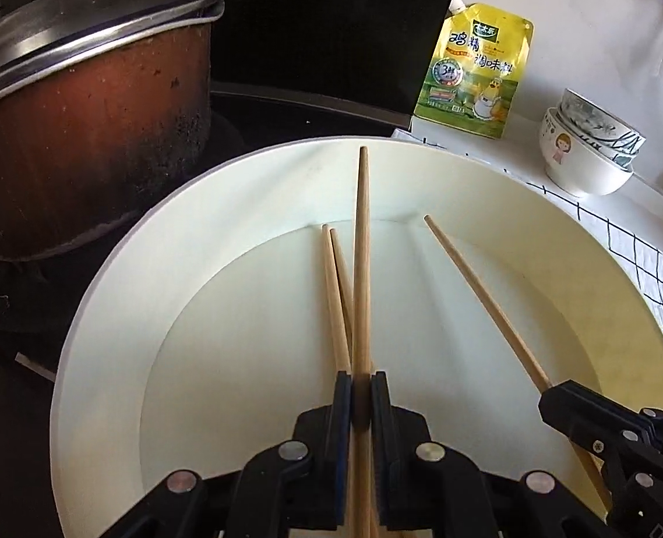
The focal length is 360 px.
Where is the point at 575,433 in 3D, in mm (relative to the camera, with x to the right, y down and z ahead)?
(97, 65, 107)

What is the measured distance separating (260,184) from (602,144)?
14.41 inches

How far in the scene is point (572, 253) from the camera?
7.53 inches

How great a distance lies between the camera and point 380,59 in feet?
1.122

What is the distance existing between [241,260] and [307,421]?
0.402 ft

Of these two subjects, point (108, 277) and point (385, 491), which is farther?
point (108, 277)

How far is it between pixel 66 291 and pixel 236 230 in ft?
0.328

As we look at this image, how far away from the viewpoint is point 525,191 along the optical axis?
196 mm

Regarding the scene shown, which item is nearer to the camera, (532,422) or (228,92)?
(532,422)

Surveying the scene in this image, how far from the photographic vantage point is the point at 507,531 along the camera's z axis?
0.184ft

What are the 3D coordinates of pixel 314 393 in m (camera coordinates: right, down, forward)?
(-0.008, 0.056, 0.156)

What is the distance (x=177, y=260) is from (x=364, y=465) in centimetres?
12.0

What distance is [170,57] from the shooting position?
0.120m

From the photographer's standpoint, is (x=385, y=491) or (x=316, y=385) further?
(x=316, y=385)

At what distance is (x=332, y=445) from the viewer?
0.079 meters

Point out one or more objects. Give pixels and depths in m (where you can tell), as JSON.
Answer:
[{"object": "brown lidded pot", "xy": [57, 123]}, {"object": "large cream basin", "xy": [105, 310], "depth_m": 0.115}]

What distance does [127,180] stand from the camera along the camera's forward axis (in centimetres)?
13.7

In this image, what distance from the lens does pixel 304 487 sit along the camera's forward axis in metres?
0.068
